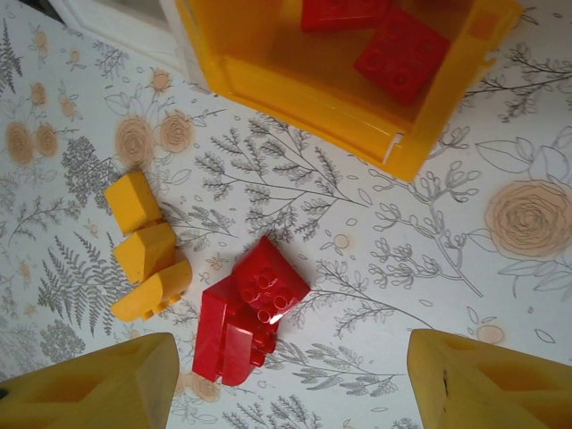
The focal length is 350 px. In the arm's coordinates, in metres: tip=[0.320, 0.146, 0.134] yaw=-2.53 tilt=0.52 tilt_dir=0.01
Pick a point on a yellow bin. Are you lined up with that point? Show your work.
Yellow bin: pixel (239, 39)
Where the gripper would land: (378, 245)
Error right in the image ~ -0.065 m
Error up in the image ~ 0.111 m
Image right, in the arm's axes = (cos(yaw), sin(yaw)) = (cos(-2.53), sin(-2.53)) = (-0.819, -0.574)
Image up, in the arm's axes = (-sin(yaw), cos(yaw)) = (0.574, -0.819)
Move = error right * image right + error up * image up = -0.065 * (-0.819, -0.574) + 0.111 * (0.574, -0.819) = (0.117, -0.054) m
New position = tip + move = (0.320, 0.146) + (0.117, -0.054) = (0.437, 0.092) m
Length of the move = sqrt(0.117**2 + (-0.054)**2) = 0.129 m
Lined up (within 0.02 m)? 0.129 >= 0.02, so no
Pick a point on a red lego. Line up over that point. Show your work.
Red lego: pixel (406, 51)
Where the gripper would land: (378, 245)
Error right in the image ~ 0.016 m
Error up in the image ~ 0.098 m
Image right, in the arm's axes = (cos(yaw), sin(yaw)) = (cos(-2.53), sin(-2.53)) = (-0.819, -0.574)
Image up, in the arm's axes = (-sin(yaw), cos(yaw)) = (0.574, -0.819)
Move = error right * image right + error up * image up = 0.016 * (-0.819, -0.574) + 0.098 * (0.574, -0.819) = (0.043, -0.089) m
New position = tip + move = (0.320, 0.146) + (0.043, -0.089) = (0.363, 0.057) m
Length of the move = sqrt(0.043**2 + (-0.089)**2) = 0.099 m
Already lined up (within 0.02 m)? 0.099 >= 0.02, so no
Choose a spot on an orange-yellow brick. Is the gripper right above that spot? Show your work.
Orange-yellow brick: pixel (146, 254)
Where the gripper would land: (378, 245)
Error right in the image ~ -0.151 m
Error up in the image ~ -0.013 m
Image right, in the arm's axes = (cos(yaw), sin(yaw)) = (cos(-2.53), sin(-2.53)) = (-0.819, -0.574)
Image up, in the arm's axes = (-sin(yaw), cos(yaw)) = (0.574, -0.819)
Move = error right * image right + error up * image up = -0.151 * (-0.819, -0.574) + (-0.013) * (0.574, -0.819) = (0.116, 0.097) m
New position = tip + move = (0.320, 0.146) + (0.116, 0.097) = (0.436, 0.243) m
Length of the move = sqrt(0.116**2 + 0.097**2) = 0.151 m
Lined up (within 0.02 m)? 0.151 >= 0.02, so no
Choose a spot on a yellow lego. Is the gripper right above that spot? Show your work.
Yellow lego: pixel (130, 197)
Where the gripper would land: (378, 245)
Error right in the image ~ -0.177 m
Error up in the image ~ 0.025 m
Image right, in the arm's axes = (cos(yaw), sin(yaw)) = (cos(-2.53), sin(-2.53)) = (-0.819, -0.574)
Image up, in the arm's axes = (-sin(yaw), cos(yaw)) = (0.574, -0.819)
Move = error right * image right + error up * image up = -0.177 * (-0.819, -0.574) + 0.025 * (0.574, -0.819) = (0.159, 0.081) m
New position = tip + move = (0.320, 0.146) + (0.159, 0.081) = (0.479, 0.227) m
Length of the move = sqrt(0.159**2 + 0.081**2) = 0.178 m
Lined up (within 0.02 m)? 0.178 >= 0.02, so no
